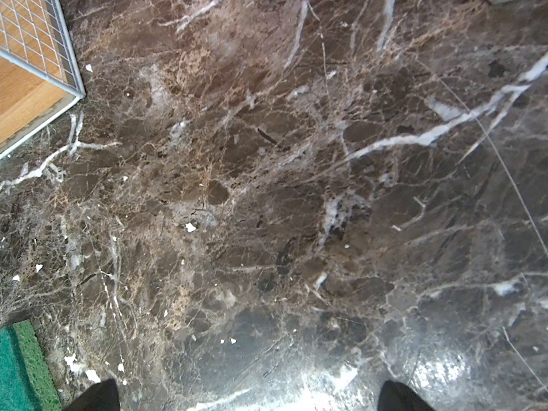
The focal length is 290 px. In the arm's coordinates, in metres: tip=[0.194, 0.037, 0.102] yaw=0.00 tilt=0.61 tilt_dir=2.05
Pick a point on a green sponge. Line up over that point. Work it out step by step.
Green sponge: pixel (3, 373)
Spot straight below the gripper: (295, 325)
Error right in the image ≈ -0.233 m
Error up in the image ≈ -0.049 m
Image right, in the arm's axes = (cos(yaw), sin(yaw)) = (cos(0.00), sin(0.00)) = (1.000, 0.000)
Image up, in the arm's axes = (-sin(yaw), cos(yaw)) = (0.000, 1.000)
Move = error right × image right + error up × image up = -0.233 × (1.000, 0.000) + (-0.049) × (0.000, 1.000) = (-0.233, -0.049) m
Target = tip + move = (0.194, 0.037) + (-0.233, -0.049) = (-0.039, -0.012) m
Length of the move = √((-0.233)² + (-0.049)²) = 0.238 m
Lined up before moving (within 0.02 m)? 0.238 ≥ 0.02, so no
